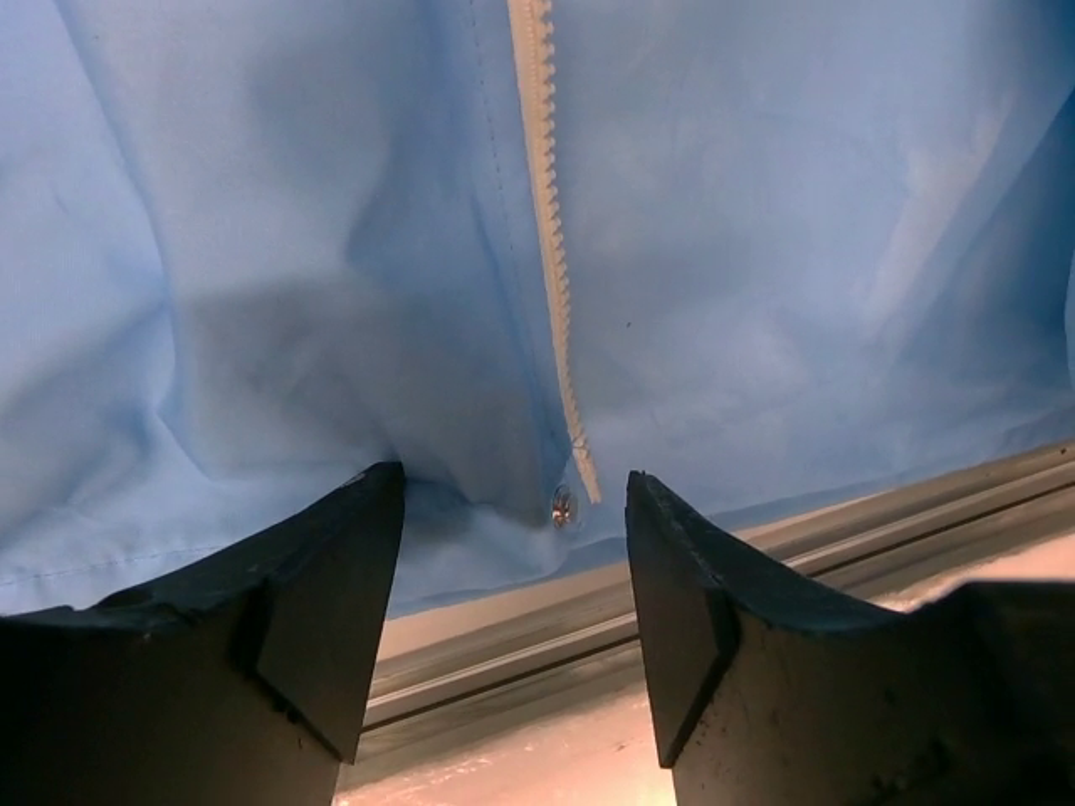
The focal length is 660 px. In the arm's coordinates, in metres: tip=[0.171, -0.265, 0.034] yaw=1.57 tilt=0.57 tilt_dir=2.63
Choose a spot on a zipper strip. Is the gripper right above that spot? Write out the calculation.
Zipper strip: pixel (548, 235)
Going straight down, the gripper lands at: (496, 457)
Offset right in the picture ≈ 0.011 m
Offset up in the picture ≈ 0.053 m
Picture right, in the arm's axes = (cos(yaw), sin(yaw)) = (cos(1.57), sin(1.57)) = (0.001, 1.000)
Picture up, in the arm's axes = (-sin(yaw), cos(yaw)) = (-1.000, 0.001)
Move = offset right × picture right + offset up × picture up = 0.011 × (0.001, 1.000) + 0.053 × (-1.000, 0.001) = (-0.053, 0.011) m
Goal = tip + move = (0.171, -0.265) + (-0.053, 0.011) = (0.118, -0.254) m
Distance to move = √((-0.053)² + 0.011²) = 0.054 m
Lined up (within 0.02 m)? 0.054 ≥ 0.02, so no
